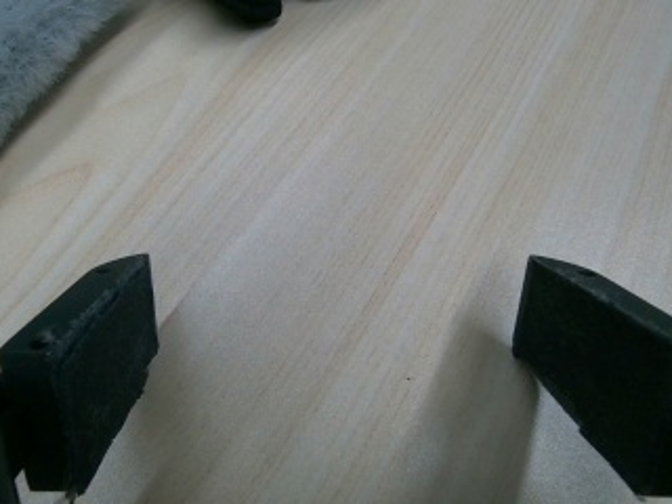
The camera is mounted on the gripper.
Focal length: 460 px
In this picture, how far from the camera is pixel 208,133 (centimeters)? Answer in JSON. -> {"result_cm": 13.1}
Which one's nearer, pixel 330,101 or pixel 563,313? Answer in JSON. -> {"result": "pixel 563,313"}
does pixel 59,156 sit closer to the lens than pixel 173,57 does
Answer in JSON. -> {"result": true}
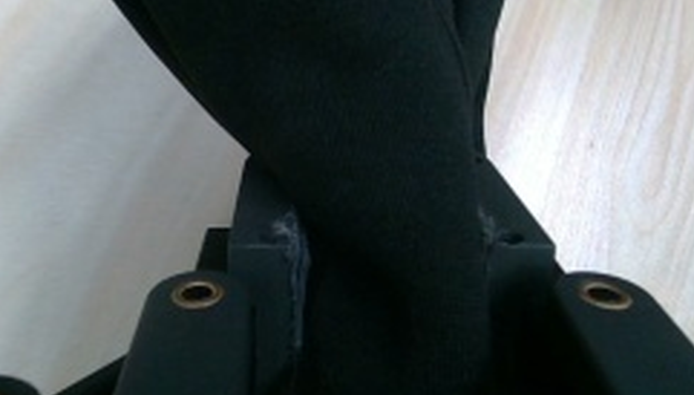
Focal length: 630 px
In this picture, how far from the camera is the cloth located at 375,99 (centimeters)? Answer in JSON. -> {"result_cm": 8.2}
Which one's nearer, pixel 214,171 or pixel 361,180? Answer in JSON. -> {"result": "pixel 361,180"}
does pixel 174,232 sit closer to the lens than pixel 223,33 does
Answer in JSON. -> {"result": false}
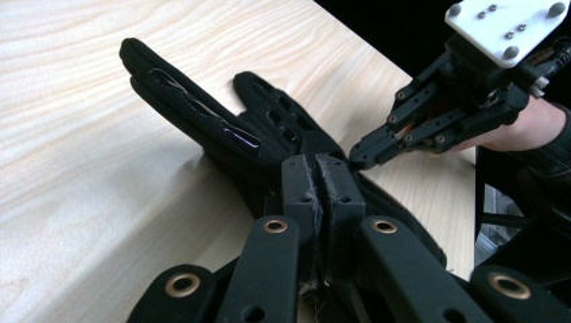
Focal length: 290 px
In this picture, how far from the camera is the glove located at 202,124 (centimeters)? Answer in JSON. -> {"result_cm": 12.7}
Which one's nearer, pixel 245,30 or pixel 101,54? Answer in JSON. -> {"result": "pixel 101,54"}
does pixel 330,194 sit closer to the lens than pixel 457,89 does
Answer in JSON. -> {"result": true}
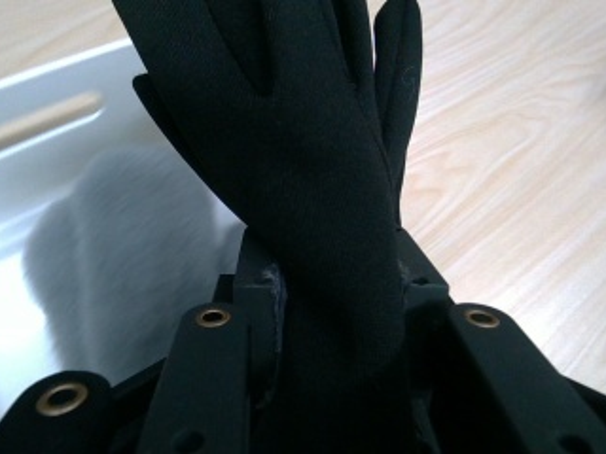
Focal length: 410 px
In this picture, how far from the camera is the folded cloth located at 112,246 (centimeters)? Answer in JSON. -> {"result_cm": 25.2}
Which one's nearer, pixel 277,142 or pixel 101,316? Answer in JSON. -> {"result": "pixel 277,142"}
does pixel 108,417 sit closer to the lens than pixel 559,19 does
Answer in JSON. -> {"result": true}
